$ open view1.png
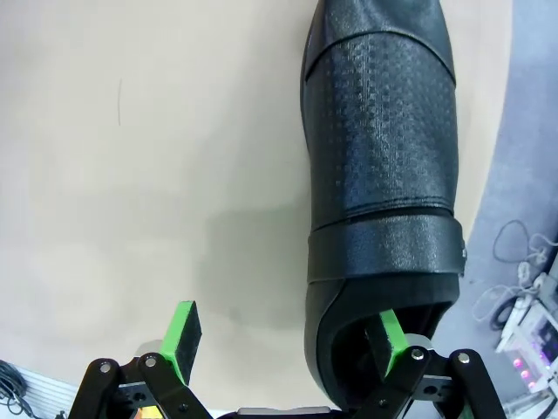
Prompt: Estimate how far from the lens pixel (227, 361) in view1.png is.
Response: Pixel (227, 361) in view1.png sits about 26.7 centimeters away.

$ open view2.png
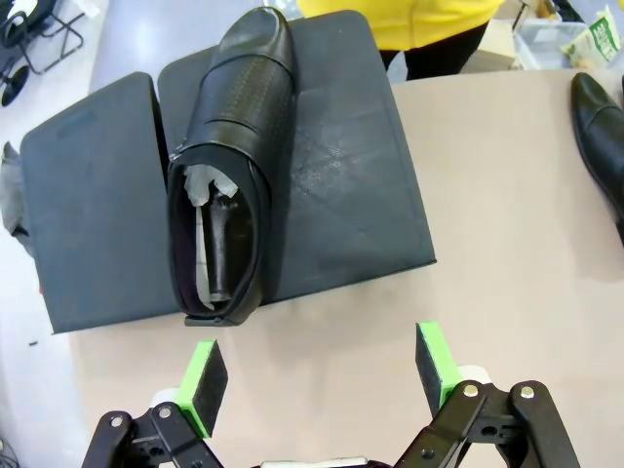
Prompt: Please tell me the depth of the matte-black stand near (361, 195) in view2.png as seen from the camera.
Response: I'd say 30.2 centimeters.

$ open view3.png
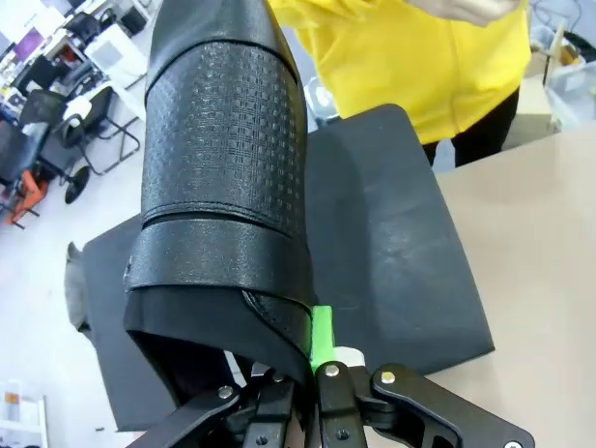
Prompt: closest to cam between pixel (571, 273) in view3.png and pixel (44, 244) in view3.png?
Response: It looks like pixel (571, 273) in view3.png is nearer.

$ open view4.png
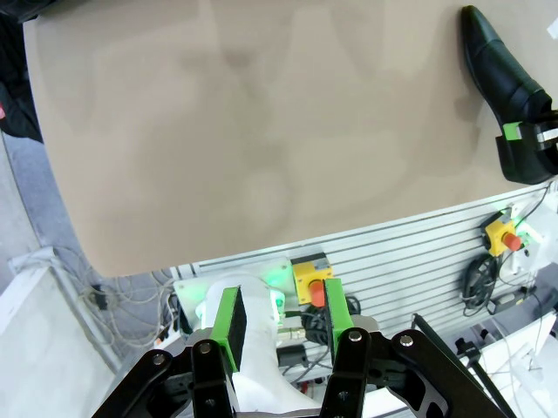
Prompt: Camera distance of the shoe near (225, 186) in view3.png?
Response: Its depth is about 10.2 centimeters.

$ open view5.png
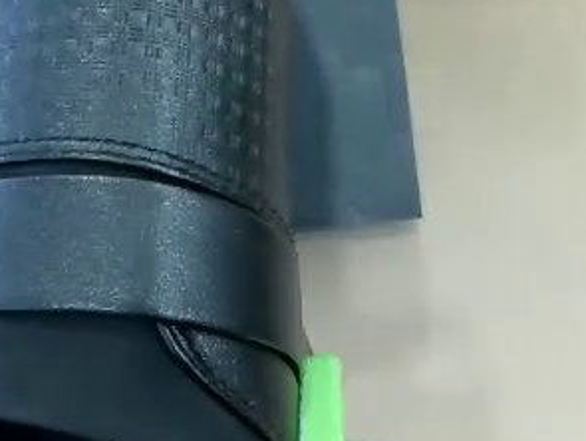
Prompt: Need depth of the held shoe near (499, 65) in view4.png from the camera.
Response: Depth: 31.5 centimeters.

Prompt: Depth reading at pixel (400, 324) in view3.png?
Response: Approximately 28.3 centimeters.

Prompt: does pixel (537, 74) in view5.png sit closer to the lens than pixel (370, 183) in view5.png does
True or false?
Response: False

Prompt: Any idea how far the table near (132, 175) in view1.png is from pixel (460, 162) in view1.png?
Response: Estimated: 21.9 centimeters.

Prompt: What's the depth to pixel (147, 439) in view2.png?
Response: Its depth is about 8.3 centimeters.

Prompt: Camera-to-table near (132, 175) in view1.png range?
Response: Around 18.7 centimeters.

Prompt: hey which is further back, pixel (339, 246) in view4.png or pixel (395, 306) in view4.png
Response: Pixel (395, 306) in view4.png is farther.

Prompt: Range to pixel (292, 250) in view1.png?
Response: Maybe 21.6 centimeters.

